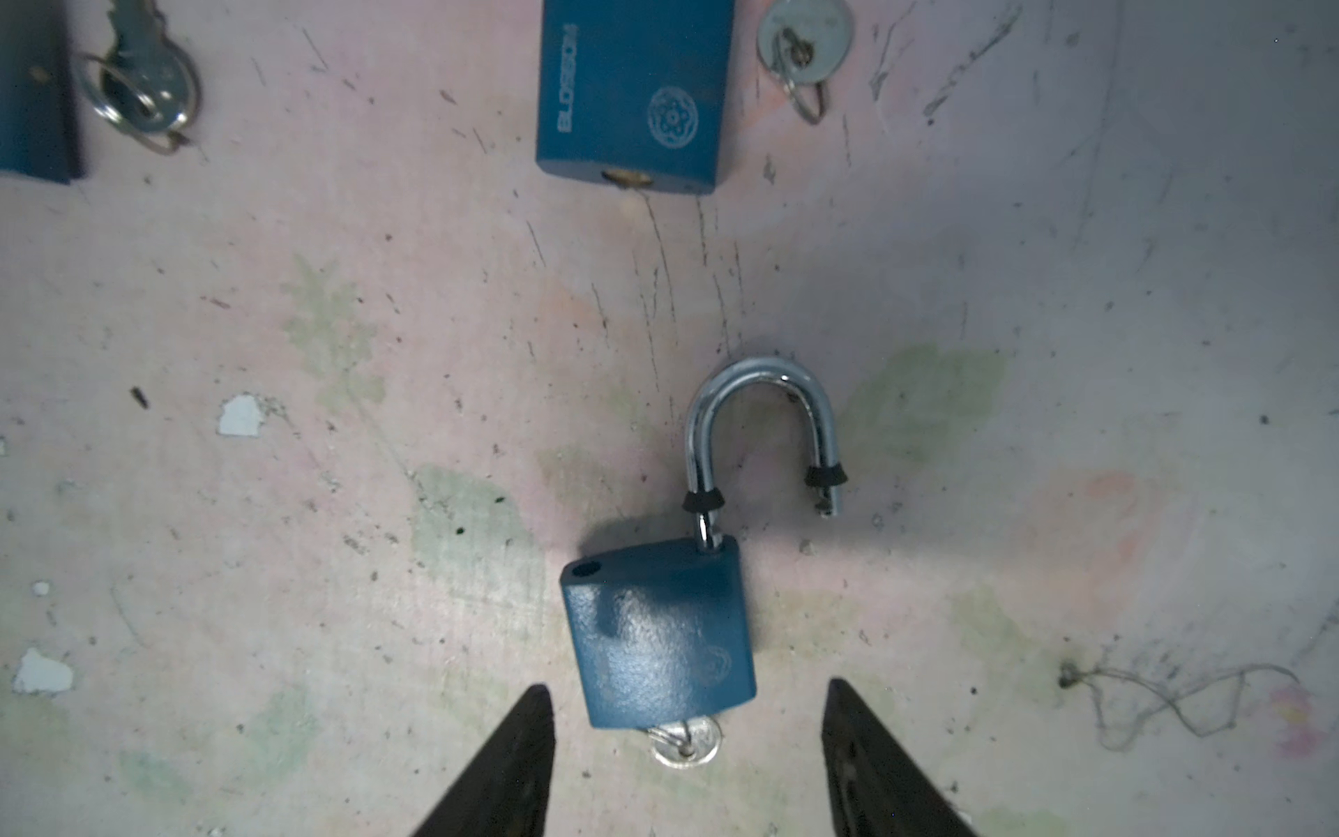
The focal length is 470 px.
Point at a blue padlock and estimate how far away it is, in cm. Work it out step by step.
Pixel: (634, 59)
Edges: (540, 88), (724, 97)
Size in the image = √((724 − 540)² + (97 − 88)²) = 184 px
True size ≈ 3.7 cm
Distance from the camera = focal length × true size / size in the image = 470 × 3.7 / 184 = 9.5 cm
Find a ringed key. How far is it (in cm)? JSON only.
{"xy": [141, 88], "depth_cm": 10.1}
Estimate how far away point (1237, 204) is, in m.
0.114
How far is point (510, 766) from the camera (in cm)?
7.2
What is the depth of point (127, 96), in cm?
10.2
